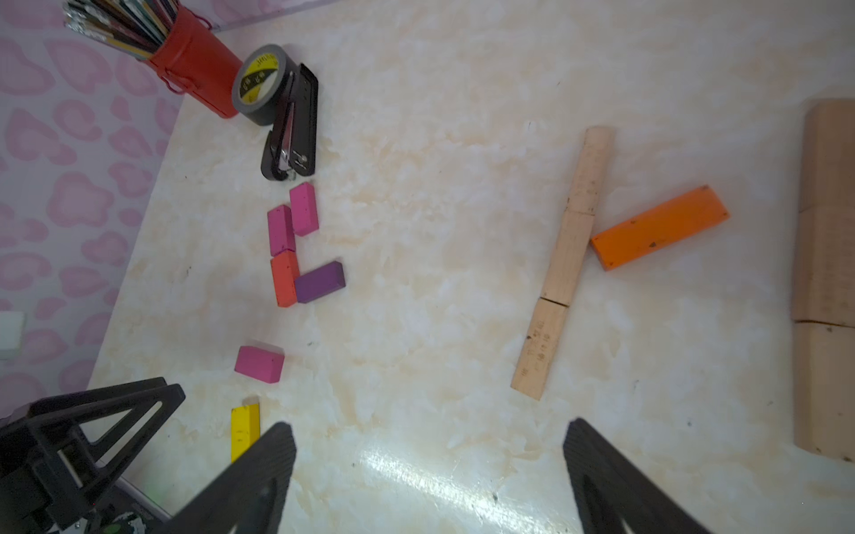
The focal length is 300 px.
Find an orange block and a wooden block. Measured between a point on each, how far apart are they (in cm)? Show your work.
Orange block: at (693, 212), depth ~ 23.1 cm
Wooden block: at (550, 314), depth ~ 25.2 cm
Offset in the image plane ~ 12.7 cm
Depth offset = 25.2 - 23.1 = 2.1 cm
Total distance = sqrt(offset in the image plane**2 + depth offset**2) = sqrt(12.7**2 + 2.1**2) = 12.9 cm
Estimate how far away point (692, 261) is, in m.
0.236
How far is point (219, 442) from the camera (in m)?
0.373
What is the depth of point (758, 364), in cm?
21.1
